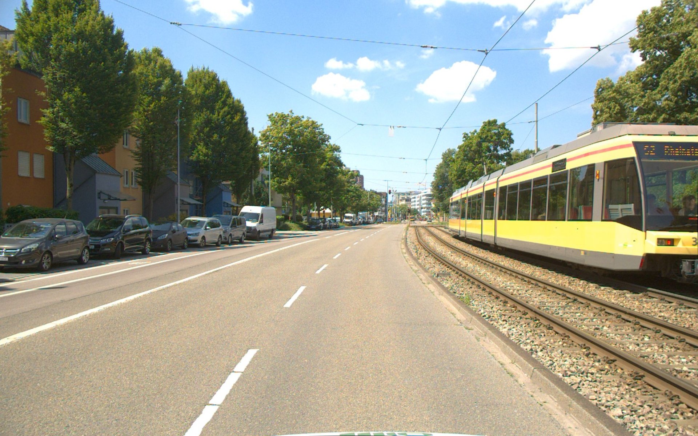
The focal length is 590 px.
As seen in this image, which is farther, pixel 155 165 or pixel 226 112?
pixel 226 112

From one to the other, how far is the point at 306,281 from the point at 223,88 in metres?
40.3

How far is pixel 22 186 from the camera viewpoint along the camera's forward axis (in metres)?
31.0

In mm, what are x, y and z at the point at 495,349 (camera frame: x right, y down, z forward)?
(1687, 1546, 7030)

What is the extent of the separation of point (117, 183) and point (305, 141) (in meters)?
43.3

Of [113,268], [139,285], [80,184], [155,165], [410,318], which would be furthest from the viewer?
[155,165]

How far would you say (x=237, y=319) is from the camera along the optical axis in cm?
867

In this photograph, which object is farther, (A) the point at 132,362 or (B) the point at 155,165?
(B) the point at 155,165

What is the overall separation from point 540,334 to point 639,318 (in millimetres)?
2212

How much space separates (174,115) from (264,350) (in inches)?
1516

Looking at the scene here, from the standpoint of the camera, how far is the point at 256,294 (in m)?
11.6

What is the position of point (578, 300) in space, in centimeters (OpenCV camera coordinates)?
(433, 158, 1133)

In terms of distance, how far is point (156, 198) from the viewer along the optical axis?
44.9m

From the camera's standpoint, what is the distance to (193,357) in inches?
251

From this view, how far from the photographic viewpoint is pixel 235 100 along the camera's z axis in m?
52.0

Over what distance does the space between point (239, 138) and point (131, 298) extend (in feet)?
133

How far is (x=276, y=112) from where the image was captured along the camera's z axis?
78.1 m

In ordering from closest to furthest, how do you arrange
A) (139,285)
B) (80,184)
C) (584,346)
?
1. (584,346)
2. (139,285)
3. (80,184)

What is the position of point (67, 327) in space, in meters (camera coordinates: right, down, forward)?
(-3.89, 1.46, 7.95)

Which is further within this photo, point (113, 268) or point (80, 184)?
point (80, 184)

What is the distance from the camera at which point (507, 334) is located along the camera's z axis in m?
7.53

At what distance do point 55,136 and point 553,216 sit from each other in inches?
929

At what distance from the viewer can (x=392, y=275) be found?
15.5 m
